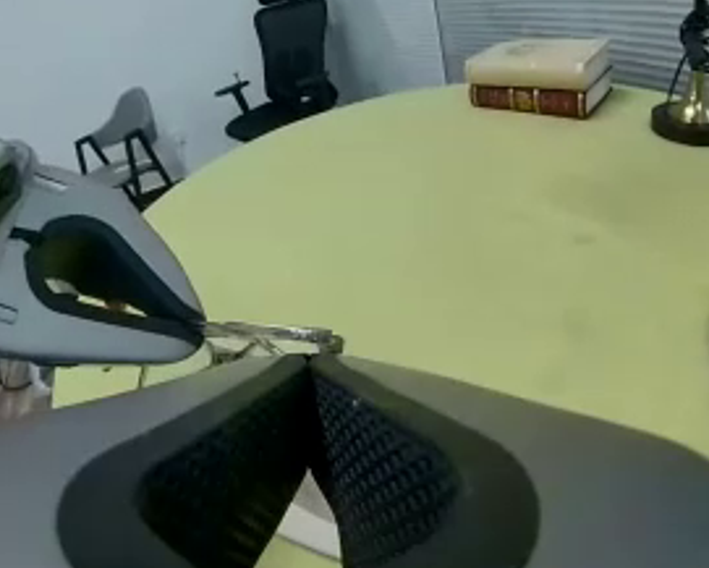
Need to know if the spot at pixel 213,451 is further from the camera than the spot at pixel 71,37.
no

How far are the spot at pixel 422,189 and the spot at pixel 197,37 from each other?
210 cm

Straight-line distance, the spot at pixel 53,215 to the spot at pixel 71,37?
243 cm

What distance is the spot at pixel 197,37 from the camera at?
185 cm

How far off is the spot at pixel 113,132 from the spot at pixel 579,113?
211 cm

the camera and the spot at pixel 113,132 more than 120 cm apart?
yes

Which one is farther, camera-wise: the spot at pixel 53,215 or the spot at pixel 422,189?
the spot at pixel 422,189

